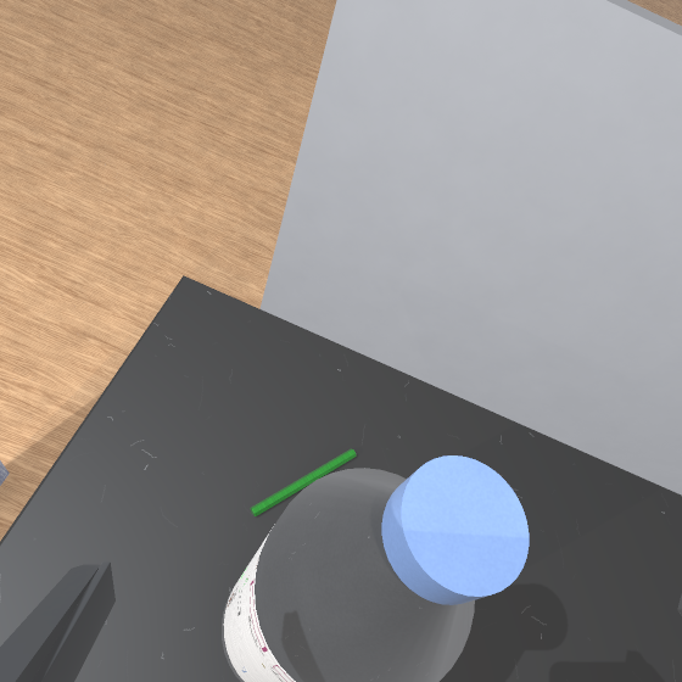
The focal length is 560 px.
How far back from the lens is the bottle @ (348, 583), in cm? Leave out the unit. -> 14.2
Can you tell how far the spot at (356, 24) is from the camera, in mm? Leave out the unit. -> 553
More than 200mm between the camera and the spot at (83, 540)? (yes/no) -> yes
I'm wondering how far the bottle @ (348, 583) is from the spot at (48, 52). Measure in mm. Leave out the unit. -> 2144
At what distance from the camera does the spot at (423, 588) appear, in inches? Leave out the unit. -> 4.7
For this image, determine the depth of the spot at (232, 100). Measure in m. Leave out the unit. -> 1.912
